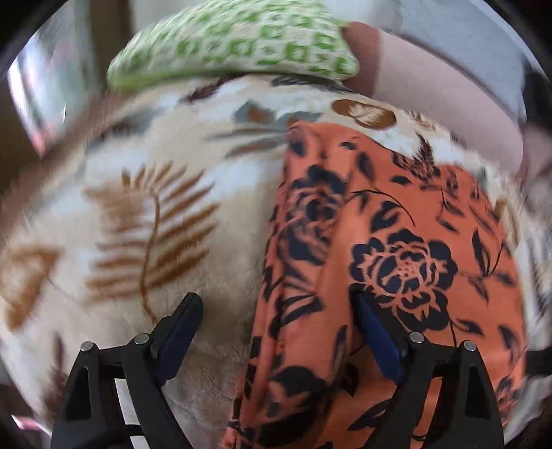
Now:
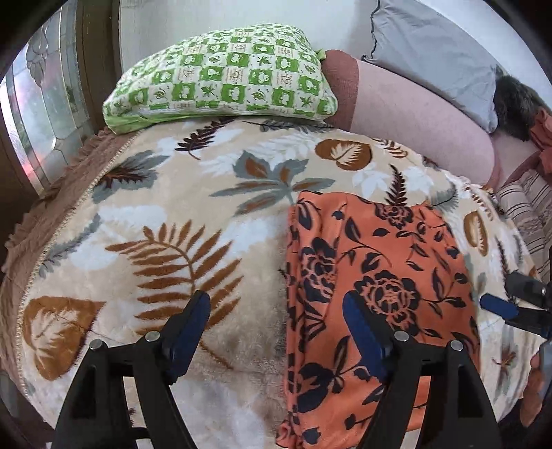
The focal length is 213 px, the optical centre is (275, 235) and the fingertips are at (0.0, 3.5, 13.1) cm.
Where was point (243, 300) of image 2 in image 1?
[212, 254]
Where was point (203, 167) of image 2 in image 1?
[200, 114]
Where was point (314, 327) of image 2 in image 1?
[299, 302]
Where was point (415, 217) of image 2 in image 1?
[443, 174]
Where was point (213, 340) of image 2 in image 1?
[161, 302]
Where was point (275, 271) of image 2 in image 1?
[263, 221]
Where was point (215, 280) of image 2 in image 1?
[183, 227]
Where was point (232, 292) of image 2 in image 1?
[201, 242]
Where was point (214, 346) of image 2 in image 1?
[159, 311]
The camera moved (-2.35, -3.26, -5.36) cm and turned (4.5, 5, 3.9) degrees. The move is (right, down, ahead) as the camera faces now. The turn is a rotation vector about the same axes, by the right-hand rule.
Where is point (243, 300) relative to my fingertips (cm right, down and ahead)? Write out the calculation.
Match in image 1: (212, 254)
Lens distortion: small
Without the rotation = (212, 254) rotated by (-4.5, -5, -3.9) degrees = (192, 277)
Disparity in x = 192 - 243 = -51 px
Pixels from centre = 192 - 275 = -83 px
Depth = (focal length * move right - pixels from centre * move ahead) / disparity = (213 * (-2.35) - (-83) * (-5.36)) / (-51) = (-500.55 - 444.88) / (-51) = -945.43 / (-51) = 18.5 cm
Right of the camera ~ -2.9 cm
Down from the camera ~ 5.9 cm
Offset = (right, down, depth) - fingertips = (-2.9, 5.9, 18.5) - (0.0, 3.5, 13.1) = (-2.9, 2.4, 5.4) cm
Would the fingertips close on that exact spot? no
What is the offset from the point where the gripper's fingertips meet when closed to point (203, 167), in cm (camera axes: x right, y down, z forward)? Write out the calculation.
Match in image 1: (200, 114)
Lens distortion: too large to triangulate
Estimated depth ~ 29.7 cm
Right of the camera ~ -10.9 cm
Down from the camera ~ -10.3 cm
Offset = (right, down, depth) - fingertips = (-10.9, -10.3, 29.7) - (0.0, 3.5, 13.1) = (-10.9, -13.8, 16.6) cm
Would the fingertips close on that exact spot? no
